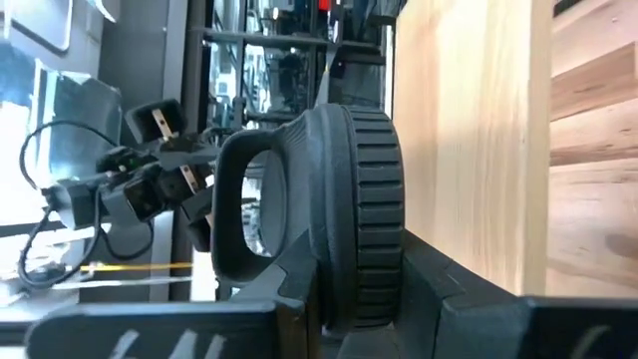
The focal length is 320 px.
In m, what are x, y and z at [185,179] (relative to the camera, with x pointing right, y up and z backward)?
(-0.170, -0.001, -0.393)

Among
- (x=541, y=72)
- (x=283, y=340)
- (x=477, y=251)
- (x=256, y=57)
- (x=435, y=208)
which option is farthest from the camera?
(x=256, y=57)

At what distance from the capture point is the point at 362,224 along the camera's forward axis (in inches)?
3.07

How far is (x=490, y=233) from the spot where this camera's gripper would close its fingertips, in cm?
9.8

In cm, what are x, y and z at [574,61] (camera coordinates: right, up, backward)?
(22.5, 10.6, -28.9)

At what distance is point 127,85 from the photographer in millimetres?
3449

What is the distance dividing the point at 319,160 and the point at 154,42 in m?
4.22

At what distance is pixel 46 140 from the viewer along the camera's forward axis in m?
2.40

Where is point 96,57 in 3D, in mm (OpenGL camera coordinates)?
(-2406, 1275, -3350)

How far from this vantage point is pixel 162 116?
385 mm

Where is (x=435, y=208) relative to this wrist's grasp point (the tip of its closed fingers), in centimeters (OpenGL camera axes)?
(6.9, -0.3, -12.6)

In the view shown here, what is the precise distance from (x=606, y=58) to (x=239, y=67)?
155.54 inches

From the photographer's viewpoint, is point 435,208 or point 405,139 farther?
point 405,139

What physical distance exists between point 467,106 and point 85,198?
1.373 ft

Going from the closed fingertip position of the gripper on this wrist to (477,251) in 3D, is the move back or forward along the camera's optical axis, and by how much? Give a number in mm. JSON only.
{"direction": "forward", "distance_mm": 72}

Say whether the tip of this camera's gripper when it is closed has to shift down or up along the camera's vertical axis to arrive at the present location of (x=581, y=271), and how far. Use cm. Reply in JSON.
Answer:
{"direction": "down", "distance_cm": 6.0}

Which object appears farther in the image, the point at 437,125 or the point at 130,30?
the point at 130,30

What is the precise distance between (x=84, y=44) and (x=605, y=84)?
413.9 cm

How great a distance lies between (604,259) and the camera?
0.827ft

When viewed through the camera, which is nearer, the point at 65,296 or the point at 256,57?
the point at 65,296

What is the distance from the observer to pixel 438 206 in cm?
23.0

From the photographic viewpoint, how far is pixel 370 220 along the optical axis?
0.256 ft

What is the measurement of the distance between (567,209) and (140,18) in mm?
4331

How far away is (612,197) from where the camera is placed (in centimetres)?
24.9

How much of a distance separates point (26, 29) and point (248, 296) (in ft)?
12.11

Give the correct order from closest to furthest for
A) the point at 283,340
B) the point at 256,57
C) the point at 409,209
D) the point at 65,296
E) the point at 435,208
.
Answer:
the point at 283,340 < the point at 435,208 < the point at 409,209 < the point at 65,296 < the point at 256,57

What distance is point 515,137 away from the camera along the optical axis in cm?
15.4
